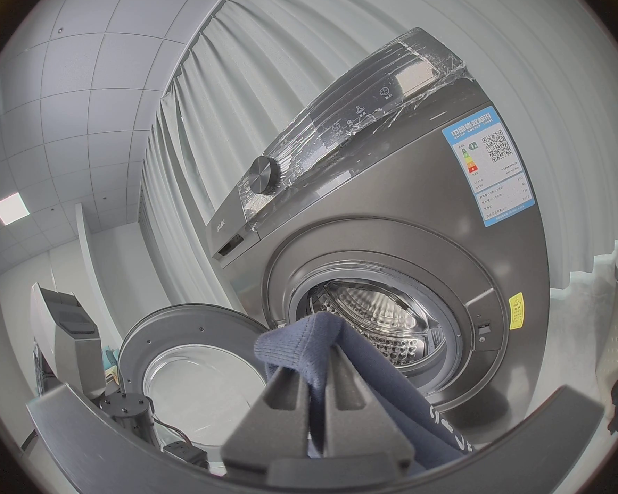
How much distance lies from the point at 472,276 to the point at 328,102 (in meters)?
0.284

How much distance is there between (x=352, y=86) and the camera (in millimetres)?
171

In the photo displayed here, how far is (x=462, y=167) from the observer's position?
14.2 centimetres

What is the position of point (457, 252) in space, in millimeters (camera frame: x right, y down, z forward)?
(173, 7, 174)

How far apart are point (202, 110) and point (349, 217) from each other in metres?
1.538

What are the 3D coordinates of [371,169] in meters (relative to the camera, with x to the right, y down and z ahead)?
(0.073, -0.090, 0.194)

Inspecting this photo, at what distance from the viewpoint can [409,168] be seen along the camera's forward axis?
17.2 cm

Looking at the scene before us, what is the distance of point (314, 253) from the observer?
294mm

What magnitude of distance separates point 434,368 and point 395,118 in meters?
0.425

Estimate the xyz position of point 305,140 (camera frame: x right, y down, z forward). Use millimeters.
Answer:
(-6, -145, 225)

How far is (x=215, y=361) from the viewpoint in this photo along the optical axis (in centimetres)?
33.6

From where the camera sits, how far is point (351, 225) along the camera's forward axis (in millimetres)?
241

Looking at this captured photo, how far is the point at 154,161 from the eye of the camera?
1633 mm

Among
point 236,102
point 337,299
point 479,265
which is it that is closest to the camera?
point 479,265

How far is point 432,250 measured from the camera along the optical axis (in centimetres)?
19.2

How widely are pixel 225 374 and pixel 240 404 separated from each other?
0.080 metres

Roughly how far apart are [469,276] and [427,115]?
0.626 ft

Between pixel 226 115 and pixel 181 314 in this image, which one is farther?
pixel 226 115

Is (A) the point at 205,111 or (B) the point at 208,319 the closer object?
(B) the point at 208,319

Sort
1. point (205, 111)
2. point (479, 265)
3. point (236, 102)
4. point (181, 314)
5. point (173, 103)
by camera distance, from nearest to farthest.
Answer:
point (479, 265) → point (181, 314) → point (236, 102) → point (205, 111) → point (173, 103)

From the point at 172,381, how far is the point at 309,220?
0.454 metres

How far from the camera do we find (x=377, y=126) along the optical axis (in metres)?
0.170

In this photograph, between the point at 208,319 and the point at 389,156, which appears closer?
the point at 389,156
